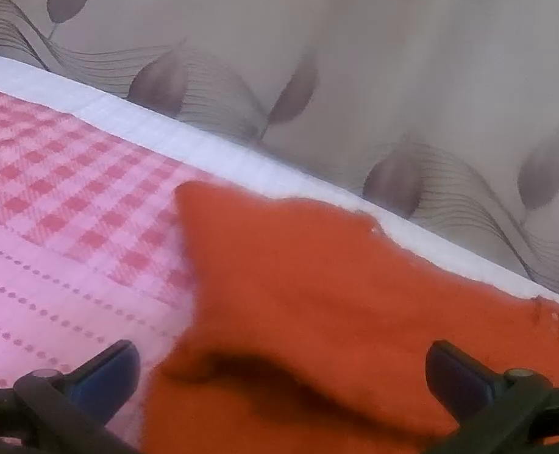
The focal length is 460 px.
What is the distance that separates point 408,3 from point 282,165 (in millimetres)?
186

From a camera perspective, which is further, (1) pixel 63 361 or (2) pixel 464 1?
(2) pixel 464 1

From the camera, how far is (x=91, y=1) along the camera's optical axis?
0.388 m

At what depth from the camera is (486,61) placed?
360 mm

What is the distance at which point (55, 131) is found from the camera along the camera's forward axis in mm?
310

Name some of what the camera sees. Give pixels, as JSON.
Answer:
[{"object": "small orange garment", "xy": [320, 306]}]

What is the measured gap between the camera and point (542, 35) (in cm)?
33.9

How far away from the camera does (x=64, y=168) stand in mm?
270

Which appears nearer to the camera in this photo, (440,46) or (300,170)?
(440,46)

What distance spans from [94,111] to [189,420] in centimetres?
30.4

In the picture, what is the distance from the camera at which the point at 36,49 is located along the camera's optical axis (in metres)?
0.415

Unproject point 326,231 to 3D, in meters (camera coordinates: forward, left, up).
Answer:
(0.303, -0.031, -0.003)

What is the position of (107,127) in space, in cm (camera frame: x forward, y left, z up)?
(34.7, 14.0, 8.1)

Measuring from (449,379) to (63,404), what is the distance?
0.098 m

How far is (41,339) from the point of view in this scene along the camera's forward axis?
0.156 m

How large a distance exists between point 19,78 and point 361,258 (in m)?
0.356

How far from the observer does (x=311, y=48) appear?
1.232 ft

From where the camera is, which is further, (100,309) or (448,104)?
(448,104)
